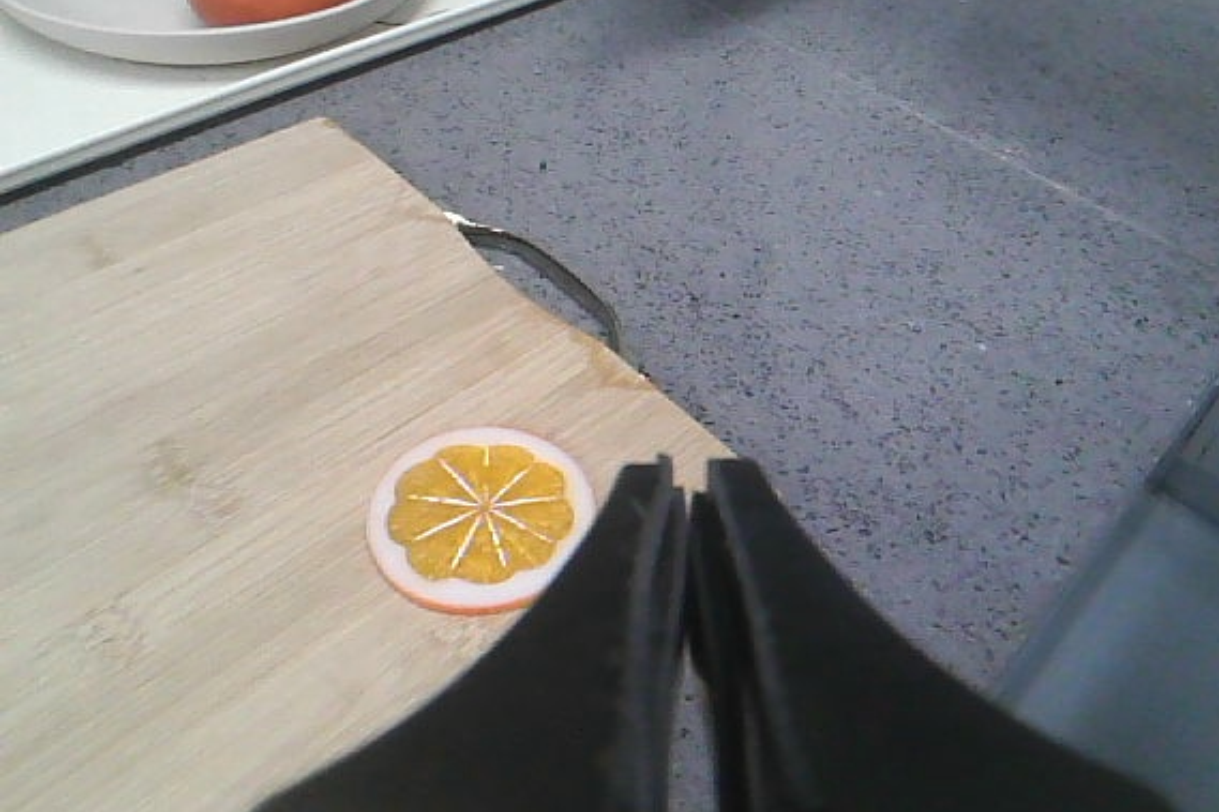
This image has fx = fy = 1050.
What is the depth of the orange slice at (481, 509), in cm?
29.0
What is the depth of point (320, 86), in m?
0.451
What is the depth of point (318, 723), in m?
0.239
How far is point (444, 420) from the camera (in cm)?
30.4
